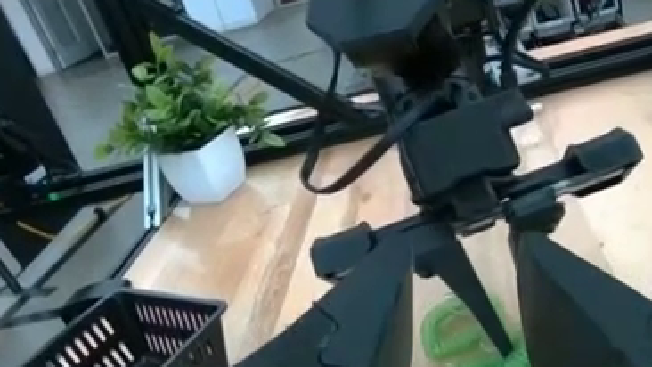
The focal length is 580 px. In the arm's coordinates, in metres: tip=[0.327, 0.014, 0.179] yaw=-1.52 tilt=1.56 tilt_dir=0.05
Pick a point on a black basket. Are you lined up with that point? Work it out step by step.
Black basket: at (143, 332)
Going straight down, the gripper lands: below the picture
Error right in the picture ≈ -0.243 m
Error up in the picture ≈ 0.237 m
Picture right, in the arm's axes = (cos(yaw), sin(yaw)) = (cos(-1.52), sin(-1.52)) = (0.051, -0.999)
Picture up, in the arm's axes = (-sin(yaw), cos(yaw)) = (0.999, 0.051)
Move = error right × picture right + error up × picture up = -0.243 × (0.051, -0.999) + 0.237 × (0.999, 0.051) = (0.224, 0.255) m
Target = tip + move = (0.327, 0.014) + (0.224, 0.255) = (0.551, 0.269) m
Distance to move = √(0.224² + 0.255²) = 0.339 m
Lined up (within 0.02 m)? 0.339 ≥ 0.02, so no
